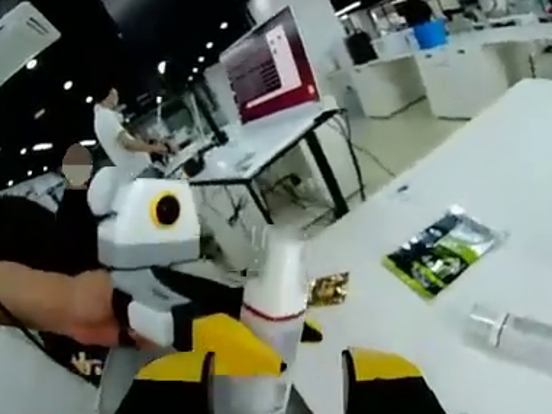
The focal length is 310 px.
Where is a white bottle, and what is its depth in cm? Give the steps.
Pixel: (273, 310)
Edges: (242, 322), (302, 332)
Size in pixels = √((302 − 242)² + (332 − 322)²) = 61 px
Physical size ≈ 3.1 cm
Depth = focal length × physical size / size in pixels = 310 × 3.1 / 61 = 15.8 cm
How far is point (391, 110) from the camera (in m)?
3.496
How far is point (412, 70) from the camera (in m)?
3.288
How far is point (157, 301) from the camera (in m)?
0.167
